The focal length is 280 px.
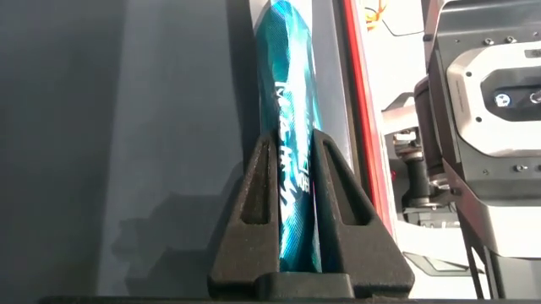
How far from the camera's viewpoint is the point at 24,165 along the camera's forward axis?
0.574 feet

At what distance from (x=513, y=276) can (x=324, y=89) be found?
286 millimetres

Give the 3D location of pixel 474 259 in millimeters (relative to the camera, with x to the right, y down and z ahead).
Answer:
(228, 115, 305)

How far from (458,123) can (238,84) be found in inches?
11.45

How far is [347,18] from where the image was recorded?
0.186 meters

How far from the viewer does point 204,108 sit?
0.174 metres

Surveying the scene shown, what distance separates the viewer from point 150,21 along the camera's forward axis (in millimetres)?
195

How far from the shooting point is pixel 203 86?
0.587 ft

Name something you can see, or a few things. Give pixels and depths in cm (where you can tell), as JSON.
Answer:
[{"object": "red lip", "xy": [367, 111], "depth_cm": 17.0}, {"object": "teal box", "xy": [287, 100]}]

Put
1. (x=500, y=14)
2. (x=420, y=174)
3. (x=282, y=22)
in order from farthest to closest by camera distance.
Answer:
(x=420, y=174) → (x=500, y=14) → (x=282, y=22)

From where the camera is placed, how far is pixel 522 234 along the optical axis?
11.07 inches

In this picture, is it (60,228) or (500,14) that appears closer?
(60,228)

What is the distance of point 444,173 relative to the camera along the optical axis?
375 mm

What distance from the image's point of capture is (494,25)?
1.164 feet

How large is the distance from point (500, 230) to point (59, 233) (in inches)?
15.18

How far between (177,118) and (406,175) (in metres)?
0.900

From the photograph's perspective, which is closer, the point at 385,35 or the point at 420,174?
the point at 420,174

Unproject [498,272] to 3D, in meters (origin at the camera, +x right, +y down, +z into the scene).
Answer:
(0.233, 0.119, 0.279)
